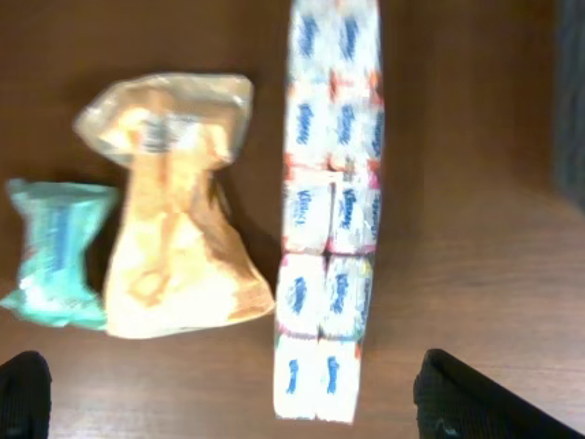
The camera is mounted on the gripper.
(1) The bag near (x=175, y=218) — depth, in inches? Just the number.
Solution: 12.9
